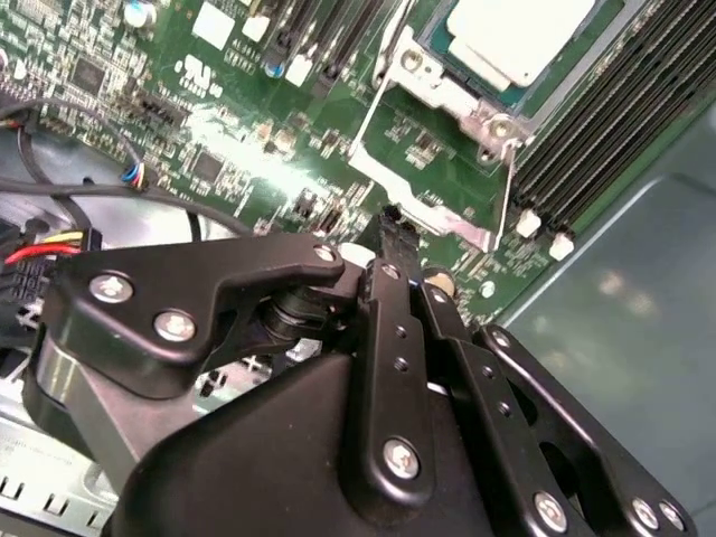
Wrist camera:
Query: Give the depth of the cpu cover at 431,73 relative to the camera. Report lengths in inches.
Result: 6.8
Query: What's the distance to the point at 457,386 from the camera position, in inches?
Result: 3.7
Query: What's the depth to the point at 348,397, in inches?
Result: 3.1
Query: Depth estimate for the point at 416,440, please. Report lengths in inches.
Result: 2.7
Query: Range to the point at 387,194, in inches?
Result: 8.0
Query: Which one is less deep in the scene, the point at 484,47 or the point at 491,153?
Result: point at 484,47
